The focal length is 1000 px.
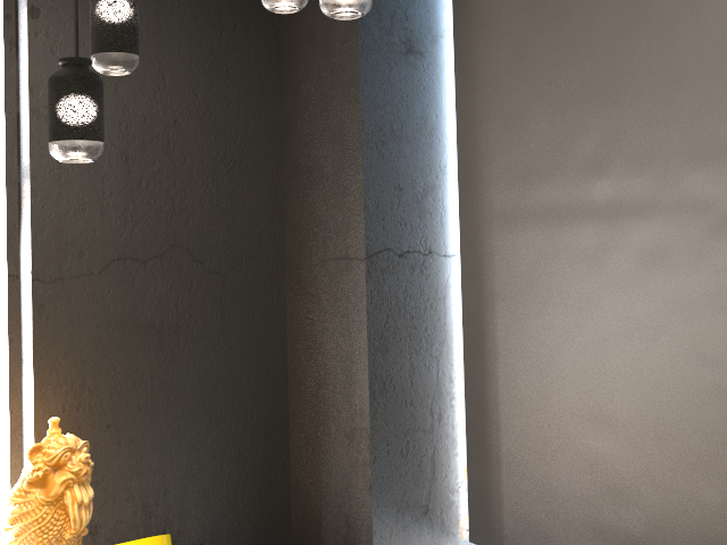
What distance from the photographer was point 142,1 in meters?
4.10

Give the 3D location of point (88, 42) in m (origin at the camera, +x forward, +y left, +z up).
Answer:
(3.99, 1.11, 0.93)

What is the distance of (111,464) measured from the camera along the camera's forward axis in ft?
13.3

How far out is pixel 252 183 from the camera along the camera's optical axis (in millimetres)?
4374

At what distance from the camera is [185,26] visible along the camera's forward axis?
4204mm

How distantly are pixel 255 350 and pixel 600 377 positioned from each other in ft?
5.20

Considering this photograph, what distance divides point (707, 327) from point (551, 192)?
79 centimetres

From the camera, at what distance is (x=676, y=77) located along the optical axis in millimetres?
3092

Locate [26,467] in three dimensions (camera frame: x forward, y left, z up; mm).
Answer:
(3479, 1165, -673)

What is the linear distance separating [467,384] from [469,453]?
0.90 feet

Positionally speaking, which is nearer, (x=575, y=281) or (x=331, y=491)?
(x=575, y=281)

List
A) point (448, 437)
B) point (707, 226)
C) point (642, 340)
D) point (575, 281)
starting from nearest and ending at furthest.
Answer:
1. point (707, 226)
2. point (642, 340)
3. point (575, 281)
4. point (448, 437)

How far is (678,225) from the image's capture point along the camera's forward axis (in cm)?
311

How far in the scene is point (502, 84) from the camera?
3.80m

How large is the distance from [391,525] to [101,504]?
116 cm

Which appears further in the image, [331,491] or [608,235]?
[331,491]

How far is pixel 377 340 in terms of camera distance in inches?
154

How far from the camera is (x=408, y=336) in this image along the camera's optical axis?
13.1 feet

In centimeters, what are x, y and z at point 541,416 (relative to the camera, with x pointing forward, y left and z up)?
(369, -64, -52)

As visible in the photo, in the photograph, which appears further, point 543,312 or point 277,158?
point 277,158

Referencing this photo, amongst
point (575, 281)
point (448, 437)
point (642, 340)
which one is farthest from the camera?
point (448, 437)

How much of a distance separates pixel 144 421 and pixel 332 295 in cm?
93

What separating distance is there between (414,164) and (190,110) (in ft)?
3.27
